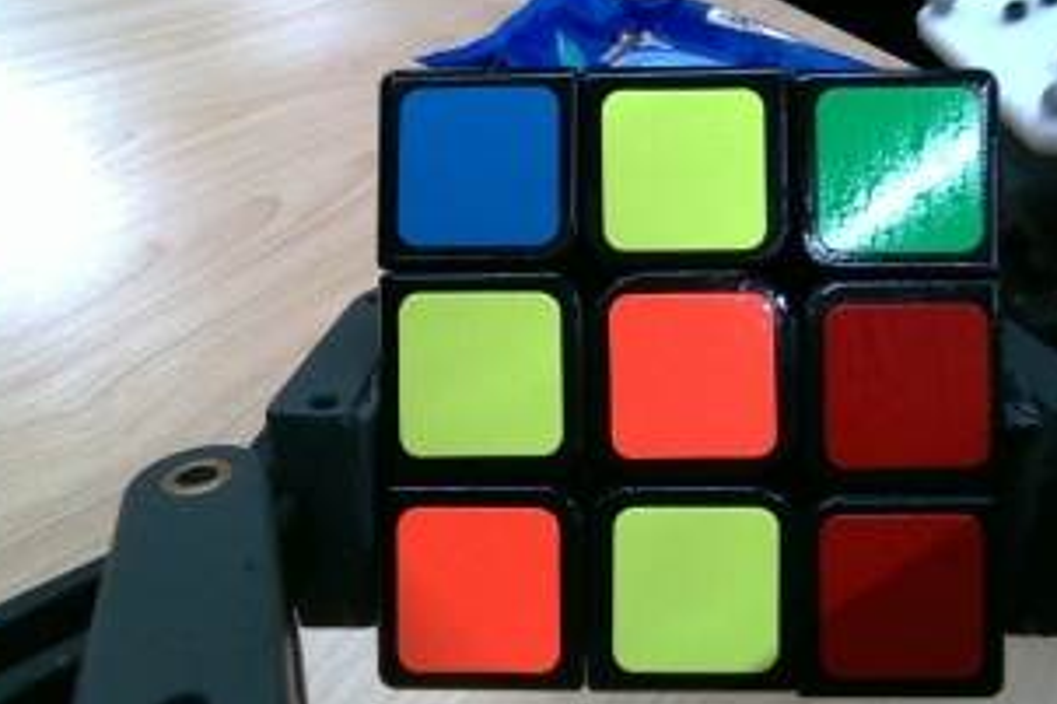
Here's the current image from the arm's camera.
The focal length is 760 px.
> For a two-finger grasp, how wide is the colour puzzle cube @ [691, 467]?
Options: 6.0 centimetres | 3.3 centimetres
6.0 centimetres
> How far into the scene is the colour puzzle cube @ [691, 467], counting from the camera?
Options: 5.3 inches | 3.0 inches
3.0 inches
